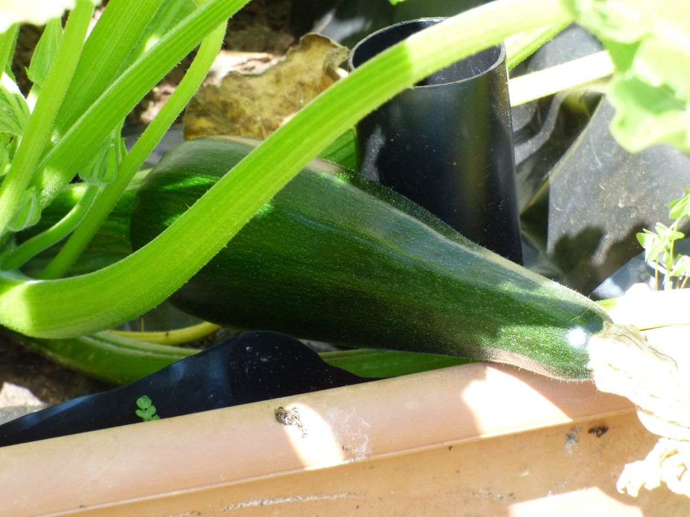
Is the zucchini at 365,271 more than 28 millimeters in width? Write 1 for yes and 0 for no.
1
How long is the zucchini at 365,271 physically in millimetres?
close to 201 millimeters
How long is the black plastic pot rim physically in millimetres?
Approximately 65 millimeters.
Along the viewing direction, how far away is the zucchini at 365,271 in millimetres?
Roughly 467 millimeters.
